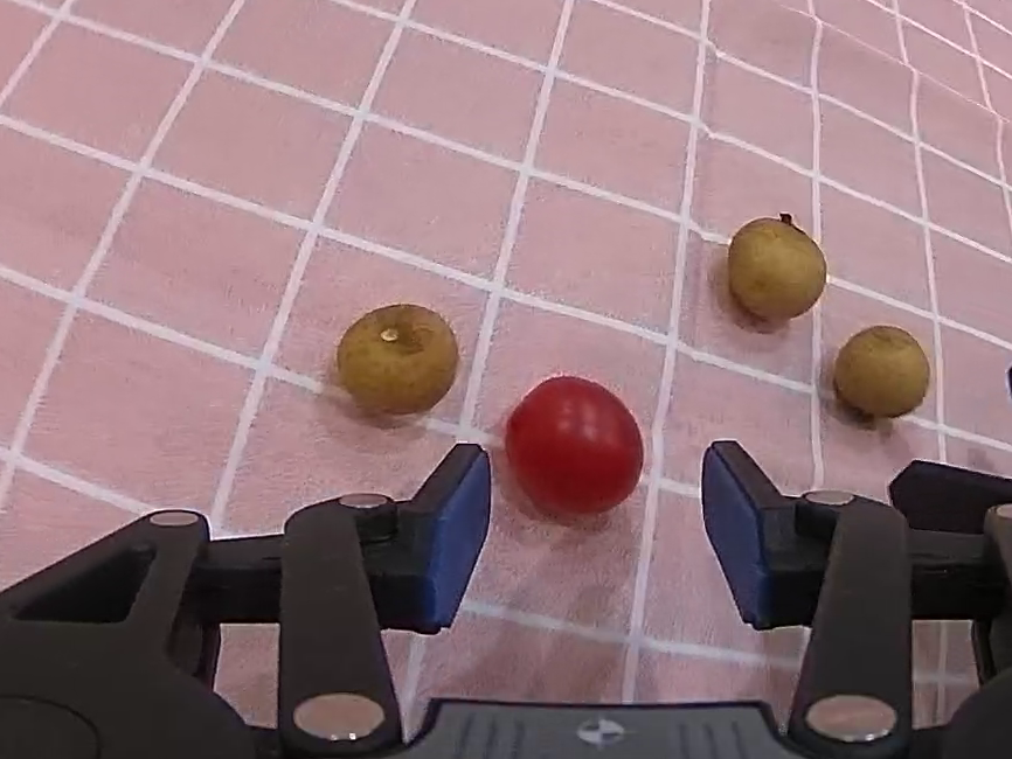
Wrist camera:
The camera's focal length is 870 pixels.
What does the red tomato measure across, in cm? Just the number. 3.1
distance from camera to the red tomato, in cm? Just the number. 17.9
